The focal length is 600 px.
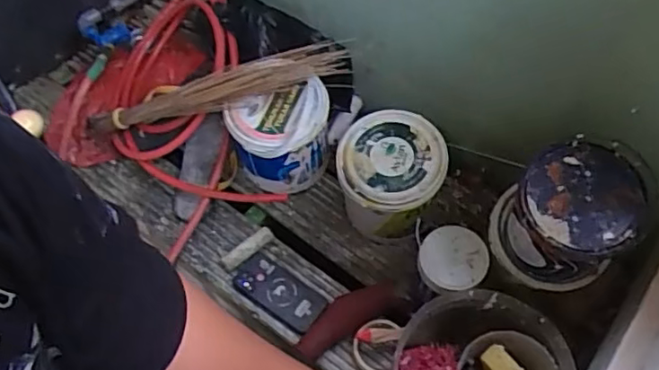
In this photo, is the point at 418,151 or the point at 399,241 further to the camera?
the point at 399,241

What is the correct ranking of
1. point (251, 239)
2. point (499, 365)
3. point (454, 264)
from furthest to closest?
point (251, 239) > point (454, 264) > point (499, 365)

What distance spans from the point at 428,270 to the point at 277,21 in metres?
0.534

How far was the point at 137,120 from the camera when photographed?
3.670ft

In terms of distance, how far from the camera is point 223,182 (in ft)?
3.838

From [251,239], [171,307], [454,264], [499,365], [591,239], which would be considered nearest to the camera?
[171,307]

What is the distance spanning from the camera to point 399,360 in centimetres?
93.5

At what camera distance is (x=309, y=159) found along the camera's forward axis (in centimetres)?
109.8

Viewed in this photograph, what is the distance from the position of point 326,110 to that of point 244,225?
26.9 cm

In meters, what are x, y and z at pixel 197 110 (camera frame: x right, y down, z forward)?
(-0.230, -0.129, 1.047)

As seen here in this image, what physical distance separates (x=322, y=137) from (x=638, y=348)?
1.962 feet

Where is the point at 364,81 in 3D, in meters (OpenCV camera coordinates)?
(0.066, -0.199, 1.160)

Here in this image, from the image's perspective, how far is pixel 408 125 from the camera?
3.346 feet

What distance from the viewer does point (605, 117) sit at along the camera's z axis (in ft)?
2.885

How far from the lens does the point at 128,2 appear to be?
1209 millimetres

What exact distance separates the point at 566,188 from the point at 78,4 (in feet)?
3.223

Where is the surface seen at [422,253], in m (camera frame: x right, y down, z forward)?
(0.150, 0.111, 0.975)

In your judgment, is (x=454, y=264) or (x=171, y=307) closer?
(x=171, y=307)

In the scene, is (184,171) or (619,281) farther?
(184,171)

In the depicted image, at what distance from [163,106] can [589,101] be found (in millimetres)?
700

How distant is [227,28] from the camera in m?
1.124

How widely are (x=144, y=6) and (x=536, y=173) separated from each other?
95.3cm

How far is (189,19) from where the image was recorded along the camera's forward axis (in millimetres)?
1333
